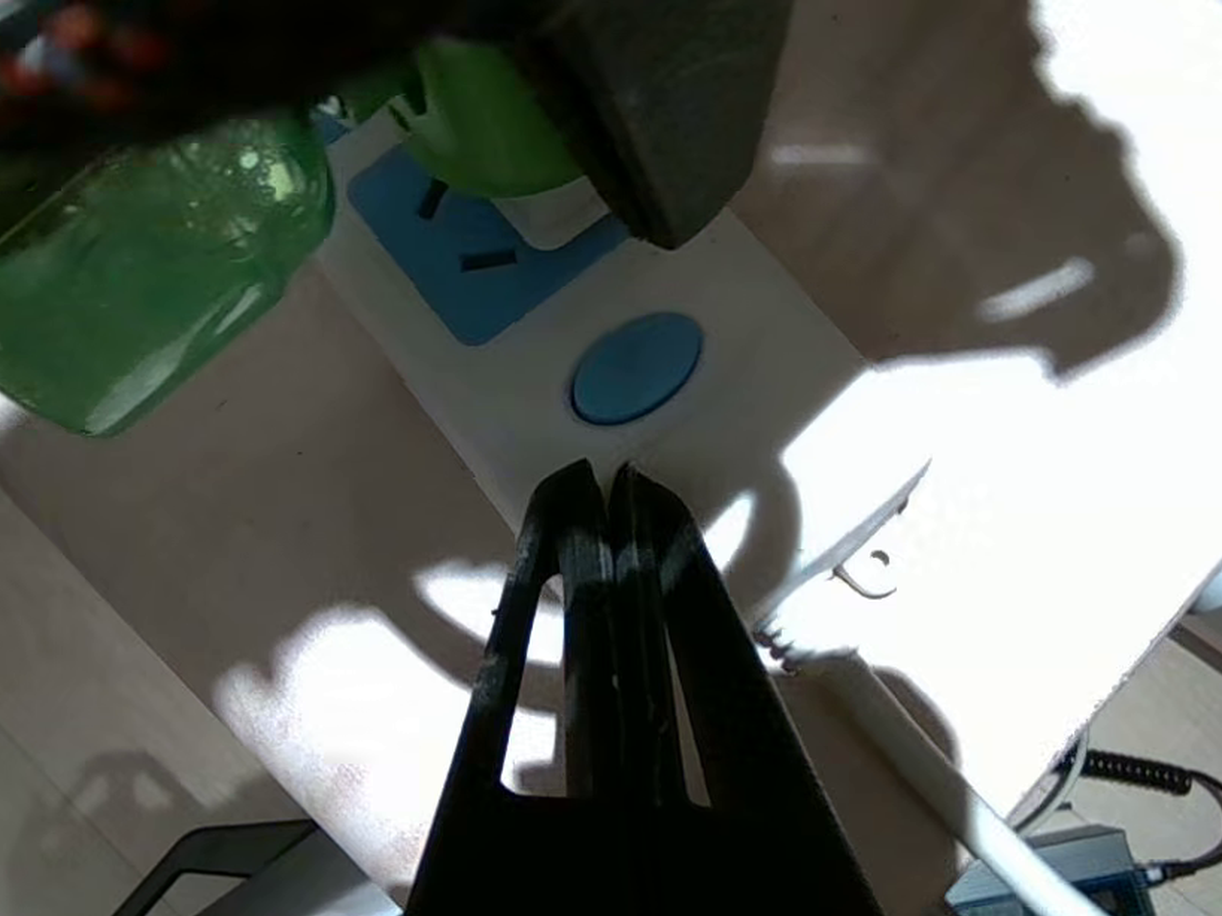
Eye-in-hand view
Q: Is the width of the round blue button smaller than 0.03m? Write 1 for yes and 0 for no.
A: 1
Q: The spot occupied by the power strip near (739, 402) is where the round blue button near (634, 367) needs to end up; what move in the camera's left/right, up/down and forward/back directions gets it there? (Unit: meters) Positive means right and up and forward.
A: +0.014, -0.005, -0.003
